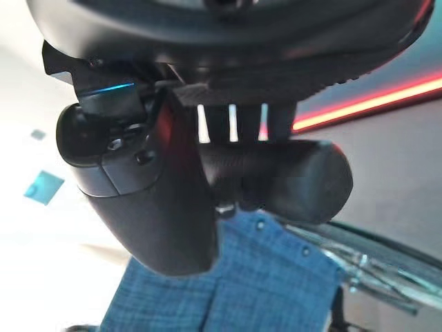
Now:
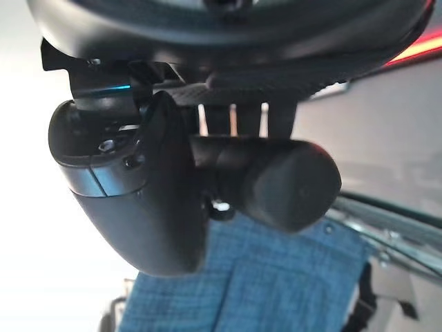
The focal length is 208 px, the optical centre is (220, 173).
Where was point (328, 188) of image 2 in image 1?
on the gripper
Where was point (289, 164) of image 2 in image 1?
moved
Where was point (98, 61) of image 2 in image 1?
on the gripper
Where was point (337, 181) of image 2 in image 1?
on the gripper
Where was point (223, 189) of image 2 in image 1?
moved
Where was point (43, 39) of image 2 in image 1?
on the gripper
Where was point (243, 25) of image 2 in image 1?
on the gripper
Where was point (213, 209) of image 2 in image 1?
on the gripper
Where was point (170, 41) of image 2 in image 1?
on the gripper
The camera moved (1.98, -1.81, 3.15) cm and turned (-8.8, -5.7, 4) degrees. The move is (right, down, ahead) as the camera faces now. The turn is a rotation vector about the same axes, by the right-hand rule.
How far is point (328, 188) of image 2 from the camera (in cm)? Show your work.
Match in image 1: it moves with the camera, so can't triangulate
Depth ≈ 8.3 cm
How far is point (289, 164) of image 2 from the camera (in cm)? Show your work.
Match in image 1: it moved, so can't triangulate
Depth ≈ 7.4 cm
